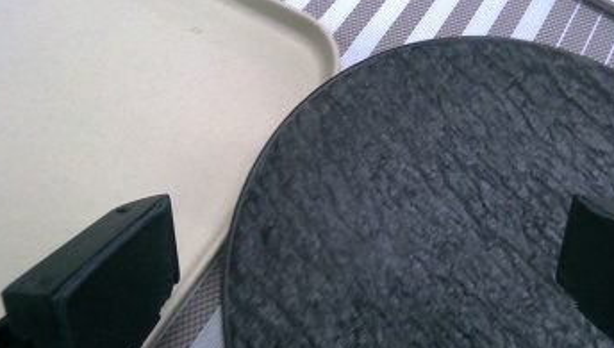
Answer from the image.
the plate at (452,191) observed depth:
6.1 inches
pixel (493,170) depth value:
6.2 inches
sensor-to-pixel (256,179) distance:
5.9 inches
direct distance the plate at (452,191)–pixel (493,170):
0.8 inches
